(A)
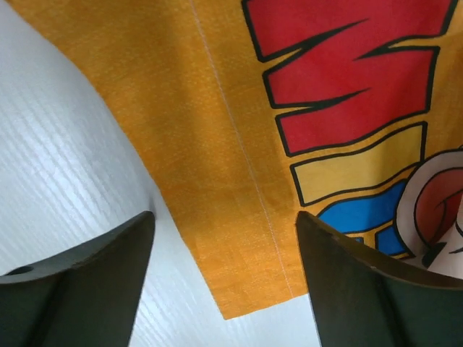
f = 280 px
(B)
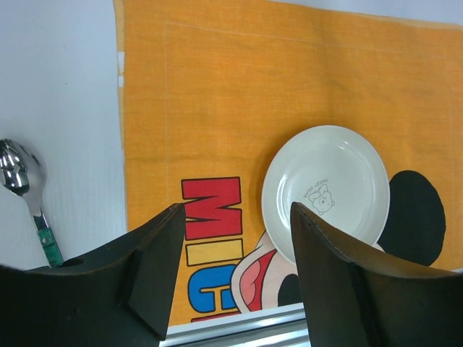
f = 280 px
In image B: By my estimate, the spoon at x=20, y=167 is 11.0 inches from the camera.
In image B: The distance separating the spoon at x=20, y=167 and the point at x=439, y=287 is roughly 13.4 inches.
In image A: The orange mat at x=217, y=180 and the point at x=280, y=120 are 1.7 inches apart.
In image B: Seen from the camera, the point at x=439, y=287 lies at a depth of 1.7 inches.
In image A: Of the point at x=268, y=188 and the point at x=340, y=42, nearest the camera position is the point at x=340, y=42.
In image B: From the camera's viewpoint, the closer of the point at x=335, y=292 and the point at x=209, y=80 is the point at x=335, y=292.
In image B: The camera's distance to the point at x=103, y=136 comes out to 12.6 inches.
